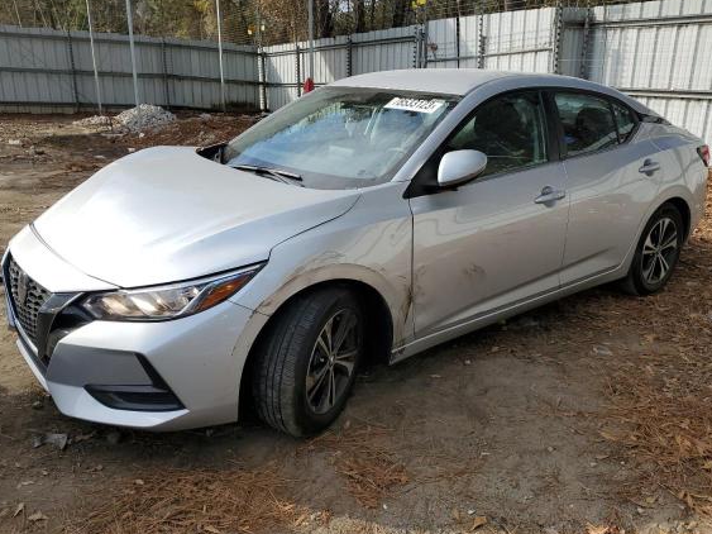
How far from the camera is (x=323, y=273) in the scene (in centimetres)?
271

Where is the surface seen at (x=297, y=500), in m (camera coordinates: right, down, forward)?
(-0.24, 0.95, 2.55)

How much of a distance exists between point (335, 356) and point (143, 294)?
3.10 feet

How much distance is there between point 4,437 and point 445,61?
1246 centimetres

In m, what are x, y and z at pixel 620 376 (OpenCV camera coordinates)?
(1.53, 0.63, 3.63)

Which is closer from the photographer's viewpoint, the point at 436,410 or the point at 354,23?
the point at 436,410

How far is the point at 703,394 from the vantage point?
3.46 meters

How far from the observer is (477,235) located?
10.8 feet

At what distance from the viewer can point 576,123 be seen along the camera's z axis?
404 cm

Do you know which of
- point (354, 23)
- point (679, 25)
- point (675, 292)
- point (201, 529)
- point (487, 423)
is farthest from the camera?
point (354, 23)

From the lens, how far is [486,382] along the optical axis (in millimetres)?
3503

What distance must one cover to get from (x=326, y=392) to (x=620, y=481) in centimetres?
135

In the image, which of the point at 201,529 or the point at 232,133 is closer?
the point at 201,529

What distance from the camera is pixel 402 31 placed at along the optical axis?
14.9 metres

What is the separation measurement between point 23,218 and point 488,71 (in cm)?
526

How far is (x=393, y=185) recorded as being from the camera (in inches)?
119

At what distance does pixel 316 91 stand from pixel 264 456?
246 centimetres

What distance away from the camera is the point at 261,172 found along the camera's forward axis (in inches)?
130

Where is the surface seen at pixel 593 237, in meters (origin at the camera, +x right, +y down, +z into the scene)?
(1.54, -0.19, 4.04)

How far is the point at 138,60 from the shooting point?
21243 mm

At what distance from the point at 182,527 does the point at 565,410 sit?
1975 millimetres

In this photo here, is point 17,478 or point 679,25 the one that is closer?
point 17,478

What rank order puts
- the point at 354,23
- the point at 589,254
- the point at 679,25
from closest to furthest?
the point at 589,254
the point at 679,25
the point at 354,23
